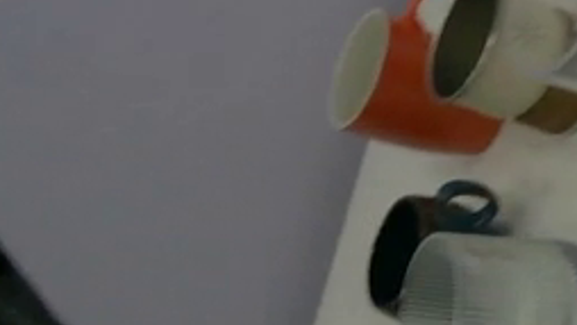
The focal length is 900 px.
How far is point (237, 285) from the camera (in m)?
0.856
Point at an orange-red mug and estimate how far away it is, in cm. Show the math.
Position in the image: (382, 98)
Endpoints: (380, 9), (424, 148)
Size in pixels = √((424 − 380)² + (148 − 9)²) = 146 px
True size ≈ 9.5 cm
Distance = focal length × true size ÷ size in pixels = 900 × 9.5 ÷ 146 = 58.6 cm
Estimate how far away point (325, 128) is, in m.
0.862
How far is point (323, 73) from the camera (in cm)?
85.1
